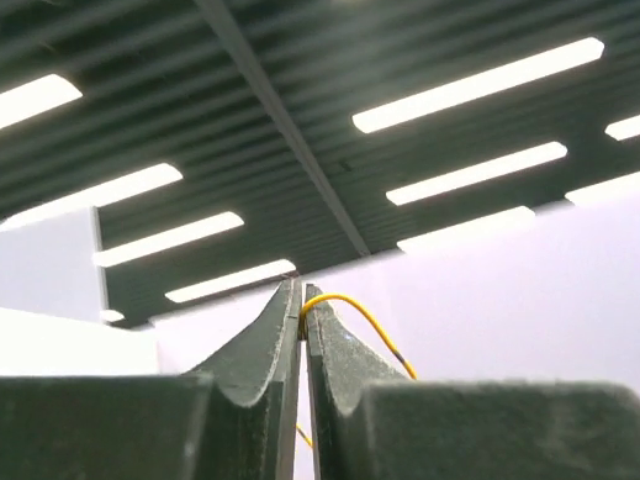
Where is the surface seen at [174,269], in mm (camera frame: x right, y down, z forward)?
(-746, 151, 2464)

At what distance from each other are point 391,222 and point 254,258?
28.30 inches

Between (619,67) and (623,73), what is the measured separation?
0.178ft

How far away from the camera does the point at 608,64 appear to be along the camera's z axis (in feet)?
5.228

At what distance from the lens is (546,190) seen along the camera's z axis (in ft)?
7.802

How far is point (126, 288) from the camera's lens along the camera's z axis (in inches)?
99.47

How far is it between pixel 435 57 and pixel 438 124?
37.9 centimetres

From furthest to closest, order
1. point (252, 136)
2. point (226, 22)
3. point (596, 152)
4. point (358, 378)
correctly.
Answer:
point (596, 152)
point (252, 136)
point (226, 22)
point (358, 378)

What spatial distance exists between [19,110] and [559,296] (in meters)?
1.373

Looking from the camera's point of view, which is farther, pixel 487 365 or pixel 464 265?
pixel 464 265

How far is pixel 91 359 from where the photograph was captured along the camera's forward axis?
2.042 ft

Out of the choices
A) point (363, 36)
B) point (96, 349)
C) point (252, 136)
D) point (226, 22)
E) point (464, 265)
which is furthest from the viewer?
point (252, 136)

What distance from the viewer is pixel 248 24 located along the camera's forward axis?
4.025ft

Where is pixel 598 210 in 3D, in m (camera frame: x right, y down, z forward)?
(0.400, -0.043, 0.699)

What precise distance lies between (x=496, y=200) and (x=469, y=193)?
0.211m

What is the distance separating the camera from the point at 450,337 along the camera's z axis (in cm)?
70.0

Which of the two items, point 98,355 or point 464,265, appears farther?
point 464,265

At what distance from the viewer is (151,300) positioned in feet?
8.750

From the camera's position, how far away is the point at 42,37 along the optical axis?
3.554 feet

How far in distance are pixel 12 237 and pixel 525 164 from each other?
6.467ft

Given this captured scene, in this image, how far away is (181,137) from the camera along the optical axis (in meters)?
1.604

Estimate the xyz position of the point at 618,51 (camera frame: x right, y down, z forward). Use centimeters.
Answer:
(94.5, -59.8, 153.1)
